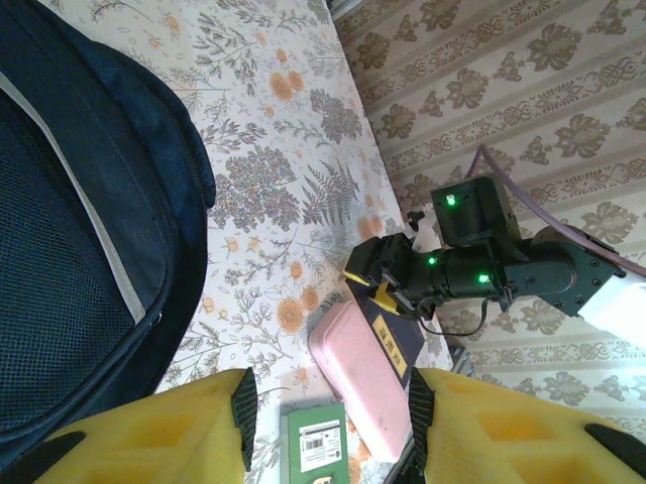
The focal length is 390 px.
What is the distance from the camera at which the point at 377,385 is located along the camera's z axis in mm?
491

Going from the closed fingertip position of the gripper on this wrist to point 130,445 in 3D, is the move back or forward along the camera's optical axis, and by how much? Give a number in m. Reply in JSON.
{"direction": "back", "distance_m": 0.032}

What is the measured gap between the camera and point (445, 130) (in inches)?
27.82

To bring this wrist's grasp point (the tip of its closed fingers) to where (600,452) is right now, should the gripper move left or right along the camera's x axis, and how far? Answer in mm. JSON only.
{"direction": "right", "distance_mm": 38}

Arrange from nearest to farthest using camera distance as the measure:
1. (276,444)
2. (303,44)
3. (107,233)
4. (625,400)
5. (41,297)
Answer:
(41,297)
(107,233)
(276,444)
(303,44)
(625,400)

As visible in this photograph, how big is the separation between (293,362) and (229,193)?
19.7cm

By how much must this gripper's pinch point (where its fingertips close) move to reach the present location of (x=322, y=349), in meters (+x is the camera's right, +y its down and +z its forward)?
(-0.006, 0.086, 0.349)

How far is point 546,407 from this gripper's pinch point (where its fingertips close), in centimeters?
4.5

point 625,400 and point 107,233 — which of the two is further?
point 625,400

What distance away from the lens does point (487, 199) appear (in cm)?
37.5

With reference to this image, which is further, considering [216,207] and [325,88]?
[325,88]

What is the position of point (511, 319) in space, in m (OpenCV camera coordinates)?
(0.344, 0.143, 0.729)

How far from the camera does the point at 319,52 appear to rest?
632 mm

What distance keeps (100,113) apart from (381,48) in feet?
1.989

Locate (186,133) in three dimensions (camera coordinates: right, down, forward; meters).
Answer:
(-0.112, -0.087, 0.312)

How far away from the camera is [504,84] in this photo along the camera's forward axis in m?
0.636

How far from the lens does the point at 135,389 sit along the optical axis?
0.270m

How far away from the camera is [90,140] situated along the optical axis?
242mm

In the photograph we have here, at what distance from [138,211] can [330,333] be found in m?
0.261

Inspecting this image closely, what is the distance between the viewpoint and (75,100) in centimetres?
24.4

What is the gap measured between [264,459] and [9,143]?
33.0 centimetres

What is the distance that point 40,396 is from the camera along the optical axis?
19.5cm

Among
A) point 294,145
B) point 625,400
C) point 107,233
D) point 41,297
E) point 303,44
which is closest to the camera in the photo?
point 41,297

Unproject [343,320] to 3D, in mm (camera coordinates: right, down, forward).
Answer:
(21, 93, 471)

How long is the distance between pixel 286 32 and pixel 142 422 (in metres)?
0.608

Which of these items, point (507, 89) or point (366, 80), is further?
point (366, 80)

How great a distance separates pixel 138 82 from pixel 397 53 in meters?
0.558
